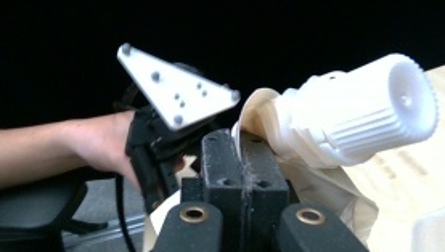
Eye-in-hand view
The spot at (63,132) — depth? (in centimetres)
33.6 cm

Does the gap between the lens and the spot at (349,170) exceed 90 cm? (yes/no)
no

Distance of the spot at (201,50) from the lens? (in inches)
38.3 in

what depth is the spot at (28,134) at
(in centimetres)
34.7 cm

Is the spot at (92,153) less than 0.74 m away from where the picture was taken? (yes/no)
yes

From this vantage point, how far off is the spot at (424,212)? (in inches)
12.1 in

